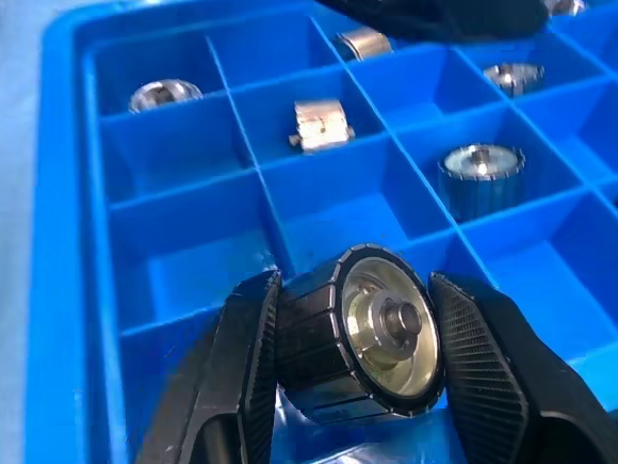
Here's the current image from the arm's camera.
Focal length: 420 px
* **sensor-to-spot at (x=233, y=118) distance:** 17.0 centimeters
* **viewer distance to the spot at (x=389, y=147):** 16.3 centimeters
* **estimated 3D distance, the spot at (x=193, y=397) to the spot at (x=233, y=118):** 13.0 centimeters
* **the spot at (x=193, y=397) range from camera:** 6.1 centimeters
* **the spot at (x=427, y=382) camera range:** 8.3 centimeters
